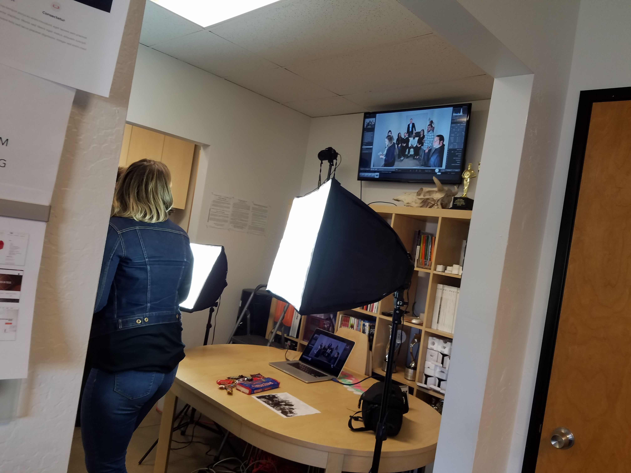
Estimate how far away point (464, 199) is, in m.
2.892
